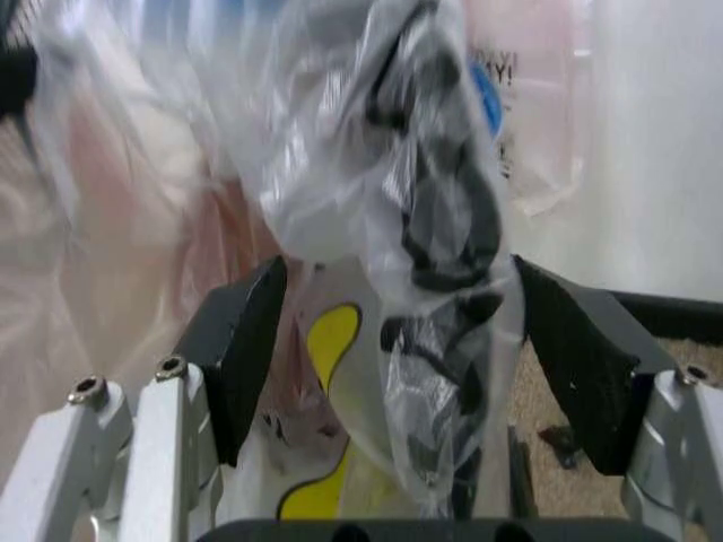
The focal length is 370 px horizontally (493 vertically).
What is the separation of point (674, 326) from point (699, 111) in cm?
20.3

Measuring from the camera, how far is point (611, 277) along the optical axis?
1.442ft

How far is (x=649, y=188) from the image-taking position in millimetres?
370

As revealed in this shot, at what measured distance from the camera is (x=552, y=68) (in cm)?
27.4

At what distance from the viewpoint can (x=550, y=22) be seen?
26.0 cm

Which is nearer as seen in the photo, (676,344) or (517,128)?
(517,128)

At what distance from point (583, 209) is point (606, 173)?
0.133 ft

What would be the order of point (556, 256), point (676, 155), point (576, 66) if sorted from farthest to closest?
point (556, 256)
point (676, 155)
point (576, 66)

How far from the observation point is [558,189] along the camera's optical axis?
31.5cm

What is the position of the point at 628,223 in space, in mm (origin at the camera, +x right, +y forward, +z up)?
(300, 398, 41)

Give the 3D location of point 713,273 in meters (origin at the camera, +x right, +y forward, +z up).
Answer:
(0.379, 0.384, -0.001)

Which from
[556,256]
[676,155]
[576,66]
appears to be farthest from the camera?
[556,256]

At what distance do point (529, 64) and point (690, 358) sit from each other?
346mm

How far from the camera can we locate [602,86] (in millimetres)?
344

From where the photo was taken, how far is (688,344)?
426 millimetres

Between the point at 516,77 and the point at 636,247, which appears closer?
the point at 516,77

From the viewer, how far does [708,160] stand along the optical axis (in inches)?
13.18

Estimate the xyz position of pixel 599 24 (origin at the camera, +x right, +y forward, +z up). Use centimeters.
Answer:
(21.5, 32.1, 16.5)

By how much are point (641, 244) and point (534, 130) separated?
7.87 inches

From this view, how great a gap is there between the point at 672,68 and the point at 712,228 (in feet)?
0.455

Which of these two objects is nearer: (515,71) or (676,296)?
(515,71)

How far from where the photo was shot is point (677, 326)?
426mm

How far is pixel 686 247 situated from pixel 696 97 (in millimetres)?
128
